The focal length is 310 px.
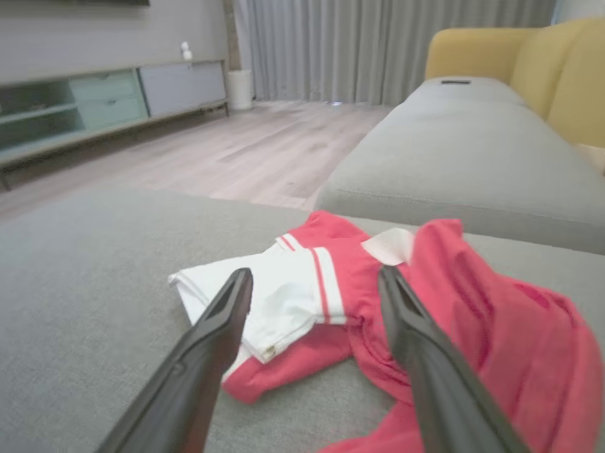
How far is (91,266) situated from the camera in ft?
1.014

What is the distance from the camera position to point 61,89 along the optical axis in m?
1.802

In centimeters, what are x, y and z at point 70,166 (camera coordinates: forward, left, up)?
(192.3, 140.5, 36.4)

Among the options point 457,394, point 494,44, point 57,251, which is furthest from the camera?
point 494,44

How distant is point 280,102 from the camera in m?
3.825

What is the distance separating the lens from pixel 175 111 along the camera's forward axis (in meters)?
2.481

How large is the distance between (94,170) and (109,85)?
1.903 ft

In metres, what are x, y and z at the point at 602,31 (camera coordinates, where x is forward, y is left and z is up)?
(0.893, -0.892, 0.583)

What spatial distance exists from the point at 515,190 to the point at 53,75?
220.9cm

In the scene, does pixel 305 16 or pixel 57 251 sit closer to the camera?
pixel 57 251

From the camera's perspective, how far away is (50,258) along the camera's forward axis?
0.331 metres

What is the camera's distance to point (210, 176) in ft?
5.437

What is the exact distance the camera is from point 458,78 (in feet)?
6.475

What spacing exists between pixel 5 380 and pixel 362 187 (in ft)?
1.714

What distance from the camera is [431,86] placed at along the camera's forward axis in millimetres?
1722

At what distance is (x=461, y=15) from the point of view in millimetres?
2932

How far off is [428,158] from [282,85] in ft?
12.012

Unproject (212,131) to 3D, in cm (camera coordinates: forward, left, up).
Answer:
(257.4, 71.9, 75.6)

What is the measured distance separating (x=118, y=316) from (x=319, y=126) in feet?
8.414

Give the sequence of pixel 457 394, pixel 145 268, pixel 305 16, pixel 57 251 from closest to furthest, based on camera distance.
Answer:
pixel 457 394, pixel 145 268, pixel 57 251, pixel 305 16

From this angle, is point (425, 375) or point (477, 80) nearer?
point (425, 375)

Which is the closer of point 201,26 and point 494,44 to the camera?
point 494,44

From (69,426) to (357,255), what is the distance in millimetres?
207
